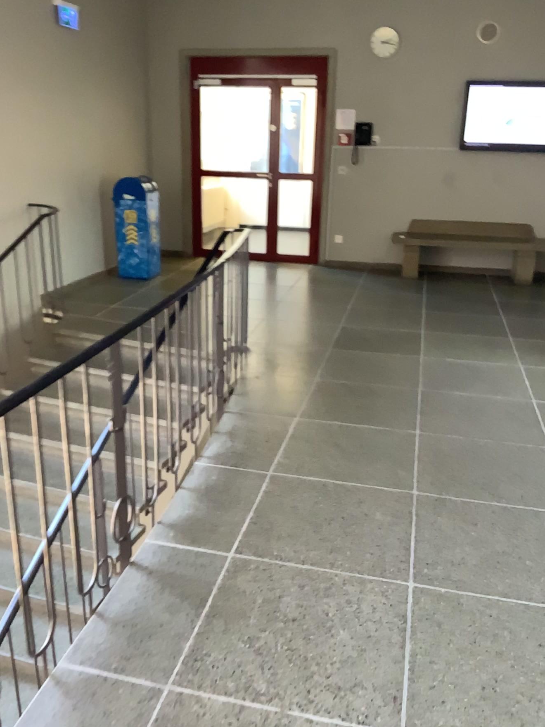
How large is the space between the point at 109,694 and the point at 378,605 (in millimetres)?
941

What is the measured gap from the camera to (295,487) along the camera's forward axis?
3.12 meters

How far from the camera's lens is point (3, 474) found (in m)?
2.80

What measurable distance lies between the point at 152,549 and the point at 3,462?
28.1 inches

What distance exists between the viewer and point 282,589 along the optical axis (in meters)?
2.42

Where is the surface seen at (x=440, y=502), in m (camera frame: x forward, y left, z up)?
(3.01, -0.75, -0.62)

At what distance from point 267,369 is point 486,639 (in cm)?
270

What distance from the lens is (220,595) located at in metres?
2.38

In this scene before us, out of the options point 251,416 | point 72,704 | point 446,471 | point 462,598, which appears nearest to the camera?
point 72,704

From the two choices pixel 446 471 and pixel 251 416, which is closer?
pixel 446 471

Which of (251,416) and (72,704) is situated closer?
(72,704)

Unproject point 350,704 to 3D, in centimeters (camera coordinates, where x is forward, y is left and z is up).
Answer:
(195, -23, -98)

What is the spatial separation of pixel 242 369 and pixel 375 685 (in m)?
2.85

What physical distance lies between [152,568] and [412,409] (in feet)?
6.65

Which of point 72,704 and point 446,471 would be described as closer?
point 72,704

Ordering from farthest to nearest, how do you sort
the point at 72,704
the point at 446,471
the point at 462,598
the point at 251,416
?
the point at 251,416 > the point at 446,471 > the point at 462,598 > the point at 72,704

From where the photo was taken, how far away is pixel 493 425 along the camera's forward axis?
382 centimetres

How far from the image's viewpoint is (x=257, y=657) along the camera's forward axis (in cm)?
211

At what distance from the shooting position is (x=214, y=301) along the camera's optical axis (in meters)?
4.01

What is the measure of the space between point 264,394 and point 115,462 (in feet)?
5.42

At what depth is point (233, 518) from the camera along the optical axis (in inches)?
113

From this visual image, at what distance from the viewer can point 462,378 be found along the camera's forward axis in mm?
4532

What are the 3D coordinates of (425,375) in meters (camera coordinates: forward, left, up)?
(4.57, -1.05, -0.08)
